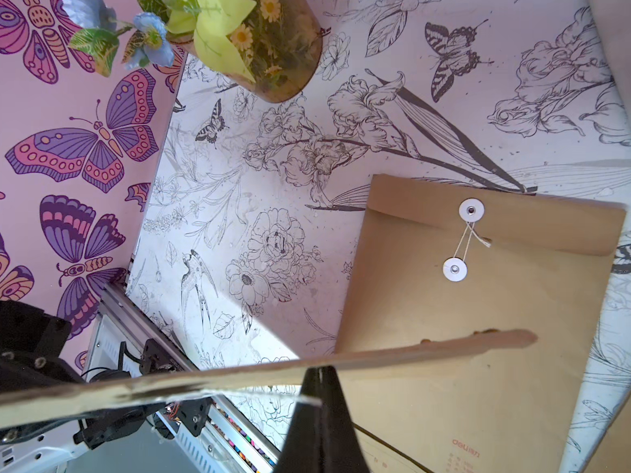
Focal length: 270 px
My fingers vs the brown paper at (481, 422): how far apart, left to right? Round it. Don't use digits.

Right: seventeen centimetres.

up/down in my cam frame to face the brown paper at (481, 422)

Down.

